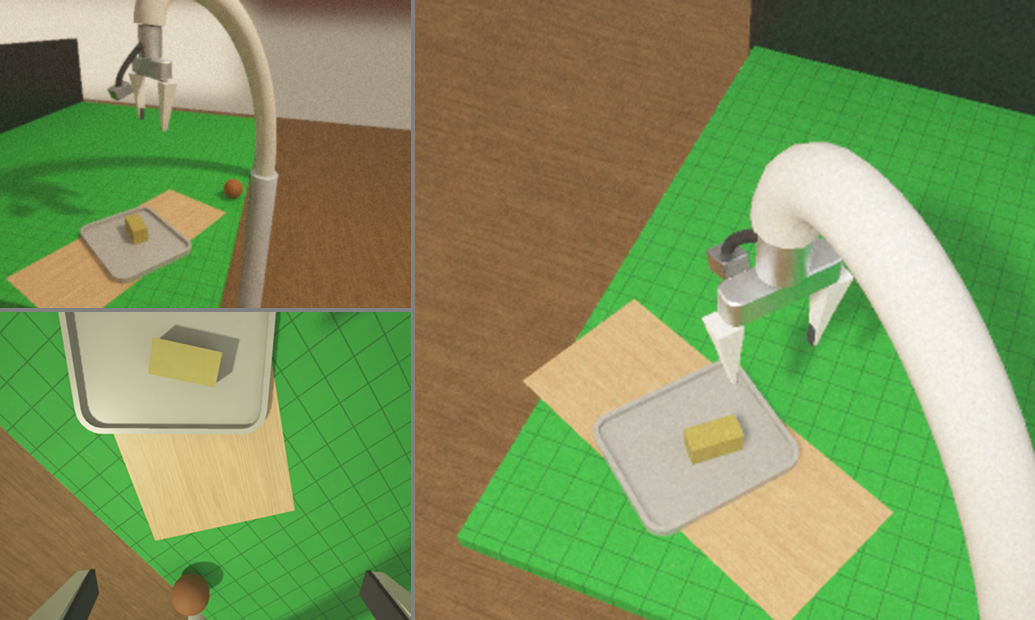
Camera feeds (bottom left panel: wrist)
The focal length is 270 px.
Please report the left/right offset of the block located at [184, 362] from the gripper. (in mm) 29 mm left
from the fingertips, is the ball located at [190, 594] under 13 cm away no
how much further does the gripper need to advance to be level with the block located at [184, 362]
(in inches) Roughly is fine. 9 in
